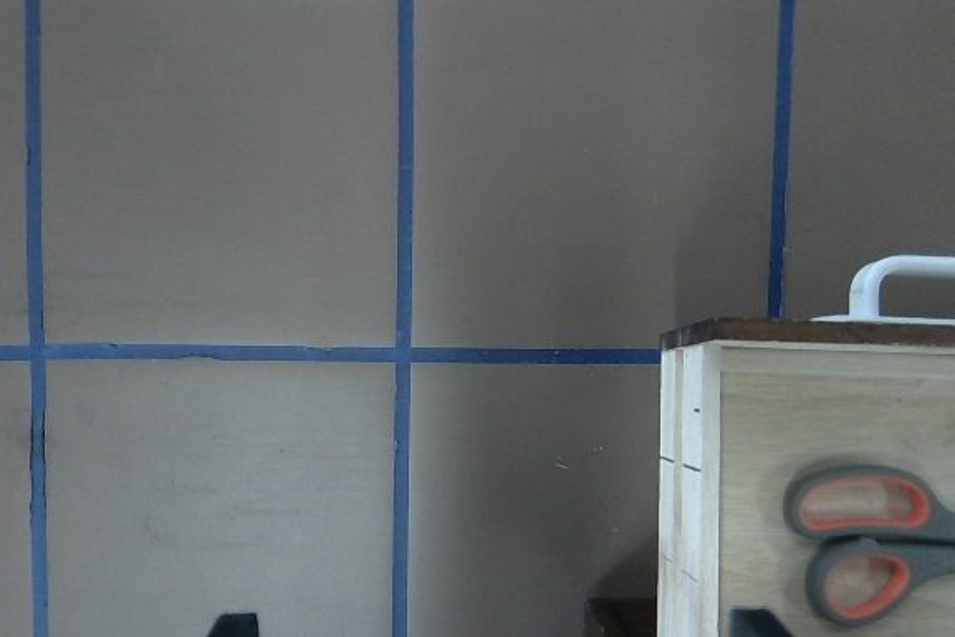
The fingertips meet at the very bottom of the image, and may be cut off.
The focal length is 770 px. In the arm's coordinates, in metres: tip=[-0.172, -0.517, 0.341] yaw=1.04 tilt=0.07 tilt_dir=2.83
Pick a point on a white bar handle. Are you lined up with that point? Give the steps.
White bar handle: at (864, 293)
Spot straight below the gripper: (457, 418)
Offset right in the image ≈ 0.188 m
Offset up in the image ≈ 0.075 m
Image right, in the arm's axes = (cos(yaw), sin(yaw)) = (cos(1.04), sin(1.04)) = (0.506, 0.862)
Image up, in the arm's axes = (-sin(yaw), cos(yaw)) = (-0.862, 0.506)
Move = offset right · image right + offset up · image up = 0.188 · (0.506, 0.862) + 0.075 · (-0.862, 0.506) = (0.030, 0.200) m
Target = tip + move = (-0.172, -0.517) + (0.030, 0.200) = (-0.142, -0.317) m
Length of the move = √(0.030² + 0.200²) = 0.202 m
Lined up (within 0.02 m)? 0.202 ≥ 0.02, so no
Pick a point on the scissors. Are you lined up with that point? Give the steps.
Scissors: at (883, 525)
Spot straight below the gripper: (457, 418)
Offset right in the image ≈ 0.208 m
Offset up in the image ≈ -0.039 m
Image right, in the arm's axes = (cos(yaw), sin(yaw)) = (cos(1.04), sin(1.04)) = (0.506, 0.862)
Image up, in the arm's axes = (-sin(yaw), cos(yaw)) = (-0.862, 0.506)
Move = offset right · image right + offset up · image up = 0.208 · (0.506, 0.862) + (-0.039) · (-0.862, 0.506) = (0.139, 0.160) m
Target = tip + move = (-0.172, -0.517) + (0.139, 0.160) = (-0.033, -0.357) m
Length of the move = √(0.139² + 0.160²) = 0.212 m
Lined up (within 0.02 m)? 0.212 ≥ 0.02, so no
